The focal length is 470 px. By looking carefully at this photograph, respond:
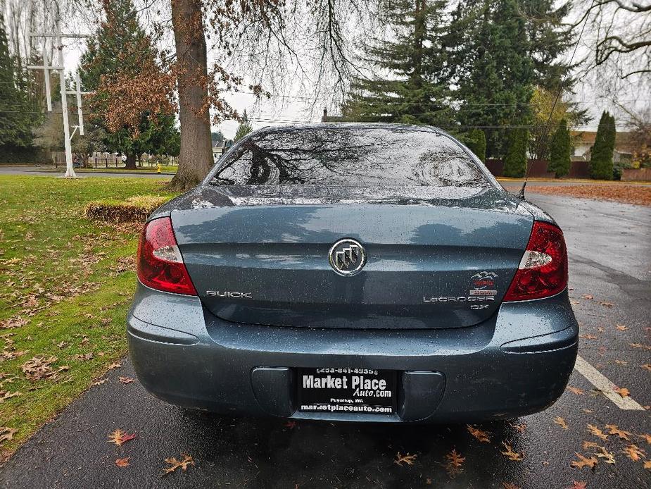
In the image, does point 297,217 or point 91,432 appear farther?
point 91,432

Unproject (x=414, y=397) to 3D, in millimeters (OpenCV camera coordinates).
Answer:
(331, 572, 1746)

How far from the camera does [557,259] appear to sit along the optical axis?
6.17 feet

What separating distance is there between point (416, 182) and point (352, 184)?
349 millimetres

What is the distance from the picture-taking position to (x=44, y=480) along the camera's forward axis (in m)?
2.03

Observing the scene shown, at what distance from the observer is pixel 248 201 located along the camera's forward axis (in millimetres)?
1966

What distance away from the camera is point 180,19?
34.4 ft

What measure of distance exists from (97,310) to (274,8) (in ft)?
30.2

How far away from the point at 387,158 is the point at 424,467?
1.62 meters

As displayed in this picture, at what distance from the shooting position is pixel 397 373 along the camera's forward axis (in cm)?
176

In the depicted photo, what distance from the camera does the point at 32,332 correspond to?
12.6 feet

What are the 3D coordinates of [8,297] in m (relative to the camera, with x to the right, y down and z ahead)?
(-3.20, 0.54, 4.71)

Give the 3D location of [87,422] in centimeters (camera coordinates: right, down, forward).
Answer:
(-128, 96, 251)

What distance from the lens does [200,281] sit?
184 centimetres

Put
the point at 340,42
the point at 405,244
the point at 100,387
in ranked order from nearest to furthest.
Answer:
the point at 405,244 → the point at 100,387 → the point at 340,42

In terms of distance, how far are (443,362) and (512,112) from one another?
4693 centimetres

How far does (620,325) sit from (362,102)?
3283 centimetres

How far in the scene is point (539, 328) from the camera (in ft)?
5.93

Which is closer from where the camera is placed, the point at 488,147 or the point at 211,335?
the point at 211,335

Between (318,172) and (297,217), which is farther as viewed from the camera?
(318,172)

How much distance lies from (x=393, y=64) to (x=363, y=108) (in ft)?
17.7

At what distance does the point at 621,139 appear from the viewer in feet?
157

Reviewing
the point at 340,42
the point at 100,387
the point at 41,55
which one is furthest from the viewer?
the point at 41,55
